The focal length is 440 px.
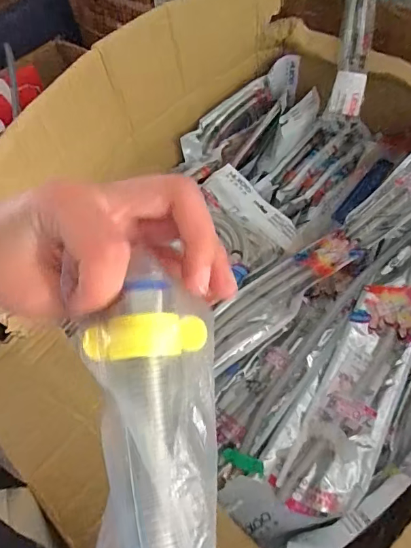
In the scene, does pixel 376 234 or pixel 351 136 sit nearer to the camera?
pixel 376 234

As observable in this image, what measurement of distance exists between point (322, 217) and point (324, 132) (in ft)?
0.809

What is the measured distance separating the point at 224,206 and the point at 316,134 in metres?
0.275

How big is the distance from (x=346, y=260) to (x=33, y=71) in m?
0.752

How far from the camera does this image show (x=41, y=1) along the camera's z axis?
1023mm

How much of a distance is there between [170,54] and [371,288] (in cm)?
44.1

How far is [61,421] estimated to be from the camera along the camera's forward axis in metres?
0.456

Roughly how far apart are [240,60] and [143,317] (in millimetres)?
682

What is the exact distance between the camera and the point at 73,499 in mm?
423

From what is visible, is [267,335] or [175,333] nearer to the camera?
[175,333]

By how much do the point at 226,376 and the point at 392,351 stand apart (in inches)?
8.00

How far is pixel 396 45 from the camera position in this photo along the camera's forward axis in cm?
71.3

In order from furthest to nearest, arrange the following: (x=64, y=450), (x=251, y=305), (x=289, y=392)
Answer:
(x=251, y=305) > (x=289, y=392) > (x=64, y=450)

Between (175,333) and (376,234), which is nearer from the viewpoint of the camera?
(175,333)

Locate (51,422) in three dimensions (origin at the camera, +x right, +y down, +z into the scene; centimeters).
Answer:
(-15.3, 14.8, 45.7)

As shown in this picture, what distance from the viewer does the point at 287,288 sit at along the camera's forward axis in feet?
1.944

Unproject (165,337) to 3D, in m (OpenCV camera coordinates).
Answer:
(-0.015, 0.024, 0.171)

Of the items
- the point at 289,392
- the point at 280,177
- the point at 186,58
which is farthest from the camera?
the point at 280,177

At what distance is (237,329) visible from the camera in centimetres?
56.7

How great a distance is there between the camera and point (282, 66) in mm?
768

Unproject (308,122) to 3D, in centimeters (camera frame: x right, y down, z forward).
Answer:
(19.3, -28.3, 80.0)

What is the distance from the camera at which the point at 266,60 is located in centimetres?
75.2

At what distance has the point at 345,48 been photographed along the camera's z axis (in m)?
0.675
